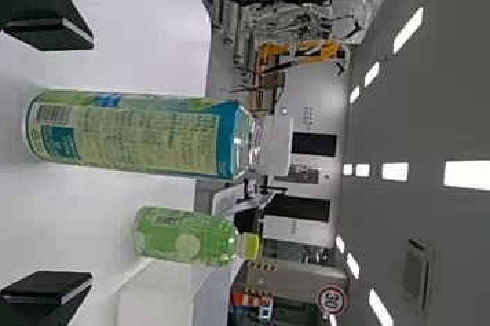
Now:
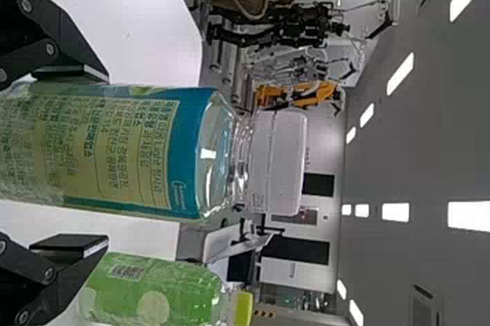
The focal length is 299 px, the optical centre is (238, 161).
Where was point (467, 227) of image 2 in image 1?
[462, 186]
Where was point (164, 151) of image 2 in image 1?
[213, 145]
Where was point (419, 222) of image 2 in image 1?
[417, 180]
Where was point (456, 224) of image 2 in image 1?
[452, 183]
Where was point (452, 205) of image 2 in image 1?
[449, 165]
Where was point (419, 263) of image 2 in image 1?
[414, 219]
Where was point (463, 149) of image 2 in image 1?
[464, 109]
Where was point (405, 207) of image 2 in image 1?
[404, 166]
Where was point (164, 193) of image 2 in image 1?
[213, 167]
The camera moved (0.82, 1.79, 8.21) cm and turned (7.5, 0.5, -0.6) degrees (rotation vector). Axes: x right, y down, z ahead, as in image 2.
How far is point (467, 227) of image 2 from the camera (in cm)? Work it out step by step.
Same point in image 1: (462, 186)
Lens distortion: small
With the camera's turn undone = (462, 186) rotated by (-7.5, -0.5, 0.6) degrees = (462, 228)
Parallax in x = 462 - 467 = -5 px, too small to triangulate
Depth ≈ 296.4 cm
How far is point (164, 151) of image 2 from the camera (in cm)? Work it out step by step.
Same point in image 1: (213, 145)
Lens distortion: small
With the camera's turn undone = (213, 145) rotated by (-7.5, -0.5, 0.6) degrees = (210, 184)
Parallax in x = 210 - 164 = 46 px
Pixels from centre = 210 - 238 = -28 px
Depth = (focal length · move right - pixels from centre · move ahead) / parallax = (299 · 0.82 - (-28) · 8.21) / 46 = (245.18 - (-229.88)) / 46 = 475.06 / 46 = 10.3 cm
